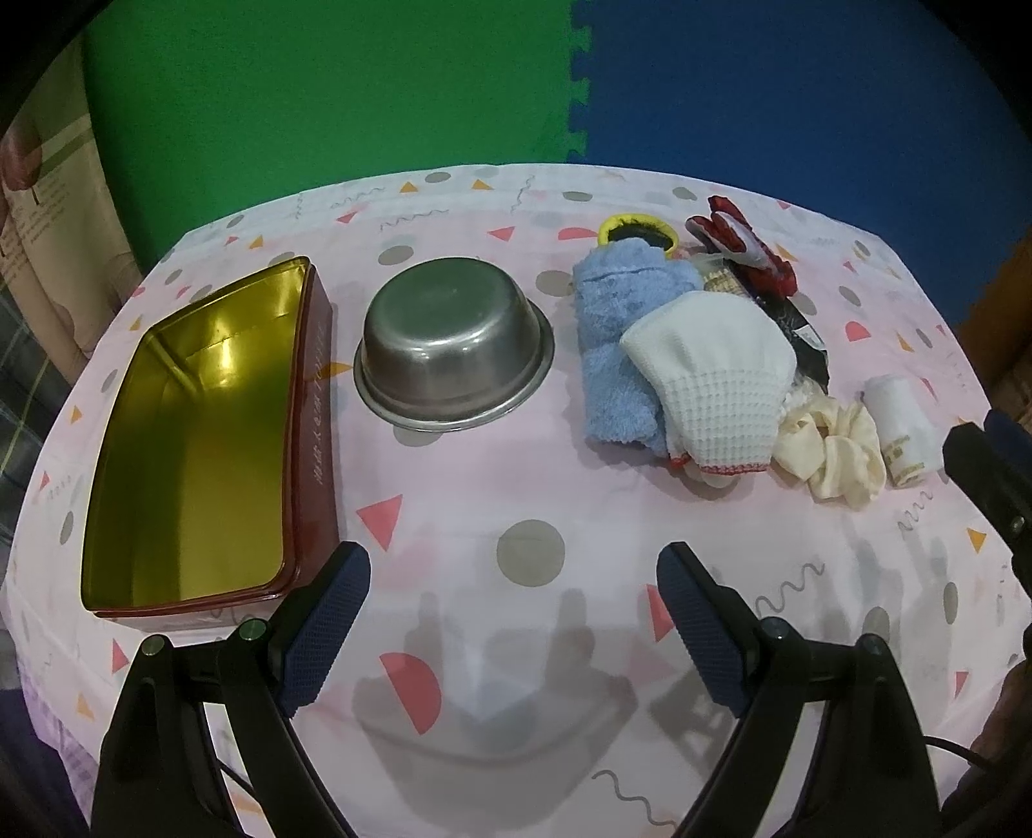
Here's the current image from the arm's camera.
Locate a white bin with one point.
not visible
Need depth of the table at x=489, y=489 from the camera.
~197 millimeters
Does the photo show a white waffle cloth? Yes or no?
yes
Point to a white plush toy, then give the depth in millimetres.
no white plush toy in this image
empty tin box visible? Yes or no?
yes
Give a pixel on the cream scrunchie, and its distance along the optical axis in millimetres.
x=832, y=451, 175 millimeters
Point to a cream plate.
not in view
